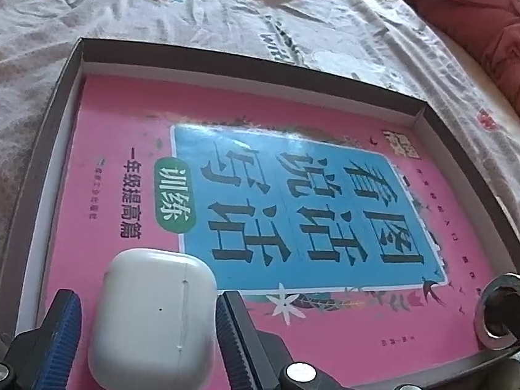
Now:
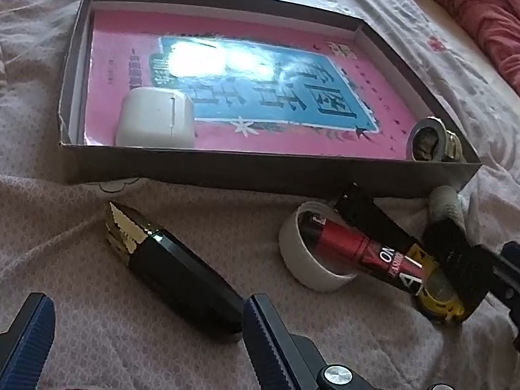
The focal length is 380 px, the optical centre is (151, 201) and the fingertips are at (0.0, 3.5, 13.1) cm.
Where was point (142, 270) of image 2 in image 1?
out of view
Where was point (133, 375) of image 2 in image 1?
out of view
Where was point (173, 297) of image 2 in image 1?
out of view
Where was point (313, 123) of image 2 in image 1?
[375, 284]
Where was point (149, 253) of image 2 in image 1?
out of view
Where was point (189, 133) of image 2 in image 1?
[207, 363]
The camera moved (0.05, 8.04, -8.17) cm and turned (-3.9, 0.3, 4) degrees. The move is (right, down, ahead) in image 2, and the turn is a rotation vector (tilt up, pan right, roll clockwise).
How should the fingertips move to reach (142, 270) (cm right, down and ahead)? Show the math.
Same point in image 1: out of view, so can't triangulate
Depth by eye ≈ 16.8 cm
Right of the camera = (x − centre x) × depth ÷ focal length = (142 − 151) × 16.8 ÷ 380 = -0.4 cm
Down from the camera = (y − centre y) × depth ÷ focal length = (270 − 201) × 16.8 ÷ 380 = 3.1 cm
From the fingertips = (right, down, depth) − fingertips = (-0.4, 3.1, 16.8) − (0.0, 3.5, 13.1) = (-0.4, -0.4, 3.7) cm
Between the fingers? no
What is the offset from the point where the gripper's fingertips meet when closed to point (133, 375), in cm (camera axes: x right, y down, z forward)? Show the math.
Same point in image 1: out of view, so can't triangulate
Depth by eye ≈ 14.7 cm
Right of the camera ≈ -0.8 cm
Down from the camera ≈ 7.3 cm
From the fingertips = (right, down, depth) − fingertips = (-0.8, 7.3, 14.7) − (0.0, 3.5, 13.1) = (-0.8, 3.8, 1.6) cm
Between the fingers? no
